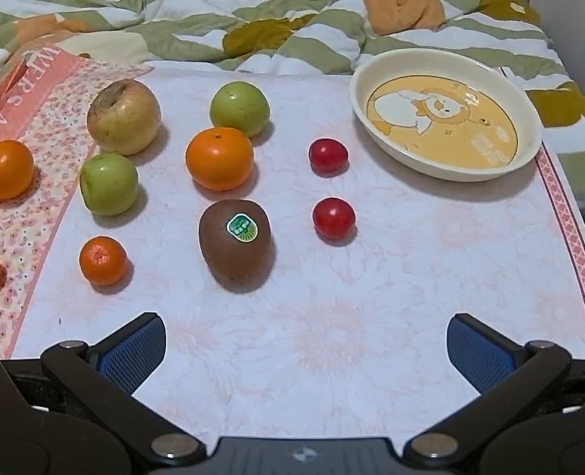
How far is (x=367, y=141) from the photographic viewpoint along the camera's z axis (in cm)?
41.6

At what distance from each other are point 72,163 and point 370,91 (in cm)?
31.7

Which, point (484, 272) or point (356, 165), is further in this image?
point (356, 165)

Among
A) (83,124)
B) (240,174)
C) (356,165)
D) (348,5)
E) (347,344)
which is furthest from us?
(348,5)

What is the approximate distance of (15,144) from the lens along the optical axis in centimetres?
35.8

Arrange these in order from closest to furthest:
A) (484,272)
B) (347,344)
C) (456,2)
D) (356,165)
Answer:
(347,344), (484,272), (356,165), (456,2)

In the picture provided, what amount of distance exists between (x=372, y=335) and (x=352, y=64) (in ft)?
2.147

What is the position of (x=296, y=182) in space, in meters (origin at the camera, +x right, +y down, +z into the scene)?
(0.004, -0.048, 0.385)

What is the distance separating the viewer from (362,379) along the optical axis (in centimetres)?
28.3

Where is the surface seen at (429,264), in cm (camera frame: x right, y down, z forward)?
(10.7, 2.2, 33.6)

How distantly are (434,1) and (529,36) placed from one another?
0.249 meters

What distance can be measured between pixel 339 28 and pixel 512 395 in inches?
34.31

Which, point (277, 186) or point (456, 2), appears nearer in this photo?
point (277, 186)

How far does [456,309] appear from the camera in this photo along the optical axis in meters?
0.313

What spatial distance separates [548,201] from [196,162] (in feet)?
1.063

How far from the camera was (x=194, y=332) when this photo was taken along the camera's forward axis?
303 mm

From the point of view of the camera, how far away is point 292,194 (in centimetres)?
37.7

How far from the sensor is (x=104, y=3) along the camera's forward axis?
92.5 centimetres

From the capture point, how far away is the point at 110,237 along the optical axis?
0.350m

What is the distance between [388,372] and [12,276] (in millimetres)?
311

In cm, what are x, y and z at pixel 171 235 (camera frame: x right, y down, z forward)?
(-9.8, -0.1, 35.2)

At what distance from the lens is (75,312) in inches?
12.18

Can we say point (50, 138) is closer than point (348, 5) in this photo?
Yes
